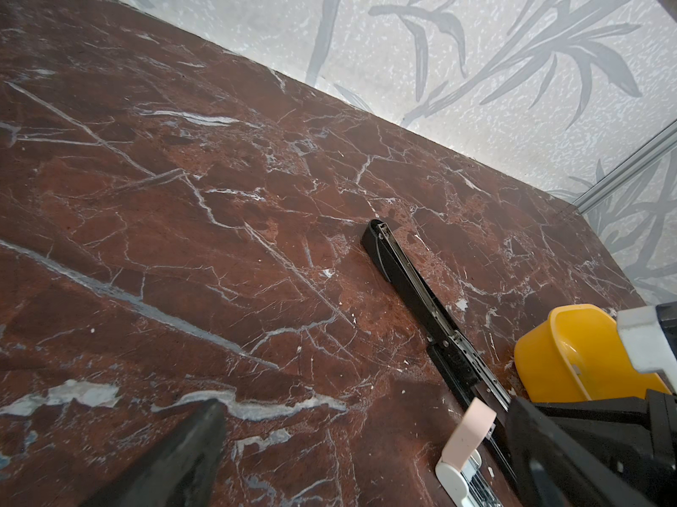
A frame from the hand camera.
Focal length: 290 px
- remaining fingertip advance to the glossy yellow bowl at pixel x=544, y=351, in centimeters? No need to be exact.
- 16 cm
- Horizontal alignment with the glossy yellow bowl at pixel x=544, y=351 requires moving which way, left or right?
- Right
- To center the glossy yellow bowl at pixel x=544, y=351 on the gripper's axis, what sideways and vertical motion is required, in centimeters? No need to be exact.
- Right by 19 cm; down by 13 cm
